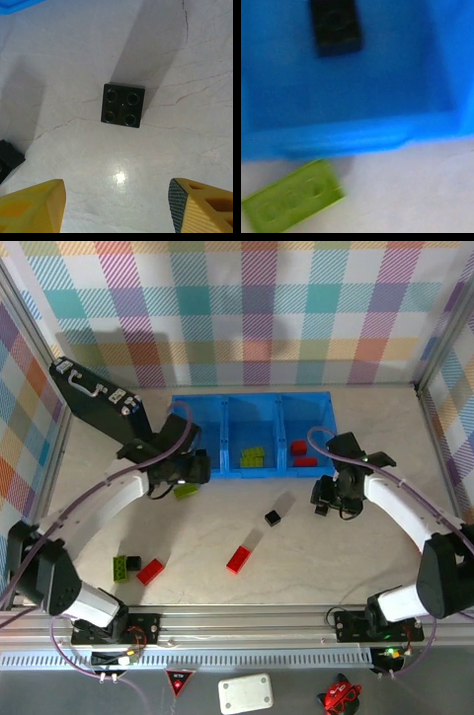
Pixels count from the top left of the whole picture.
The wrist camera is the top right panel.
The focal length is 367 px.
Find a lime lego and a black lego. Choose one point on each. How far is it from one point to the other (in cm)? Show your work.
Lime lego: at (291, 199), depth ≈ 24.1 cm
Black lego: at (334, 24), depth ≈ 23.5 cm
Gap across the image ≈ 11.7 cm
Depth gap = 24.1 - 23.5 = 0.6 cm
Straight-line distance = √(gap across the image² + depth gap²) = √(11.7² + 0.6²) = 11.7 cm
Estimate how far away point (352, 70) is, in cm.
25.6
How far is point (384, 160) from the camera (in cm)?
25.6
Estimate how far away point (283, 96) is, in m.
0.25
